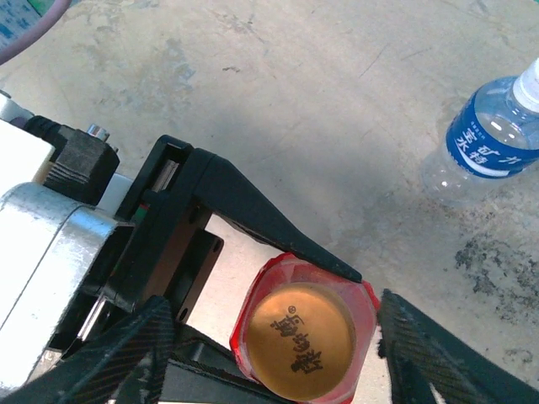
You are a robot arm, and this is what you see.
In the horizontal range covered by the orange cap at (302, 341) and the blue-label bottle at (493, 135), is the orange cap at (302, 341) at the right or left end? left
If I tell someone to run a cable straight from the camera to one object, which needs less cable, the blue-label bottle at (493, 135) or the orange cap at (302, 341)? the orange cap
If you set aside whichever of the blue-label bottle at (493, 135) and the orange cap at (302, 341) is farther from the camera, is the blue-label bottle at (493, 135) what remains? no
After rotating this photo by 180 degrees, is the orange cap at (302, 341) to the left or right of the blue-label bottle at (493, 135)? right
